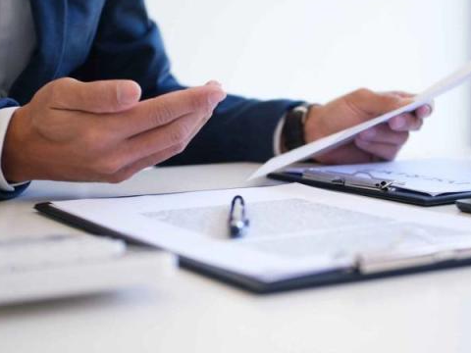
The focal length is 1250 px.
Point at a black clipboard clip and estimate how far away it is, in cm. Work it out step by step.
Pixel: (352, 179)
Edges: (303, 174), (402, 184)
Apparent size = sqrt((402 - 303)^2 + (184 - 174)^2) = 100 px
Physical size: about 9.2 cm
Distance = focal length * physical size / apparent size = 1250 * 9.2 / 100 = 115.0 cm
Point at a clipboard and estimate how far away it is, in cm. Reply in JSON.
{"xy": [321, 277], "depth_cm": 76.2}
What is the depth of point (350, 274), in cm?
77.1
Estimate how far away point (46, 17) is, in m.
1.445
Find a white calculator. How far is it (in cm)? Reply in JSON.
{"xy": [30, 268], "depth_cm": 71.8}
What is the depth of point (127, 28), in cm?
169.8
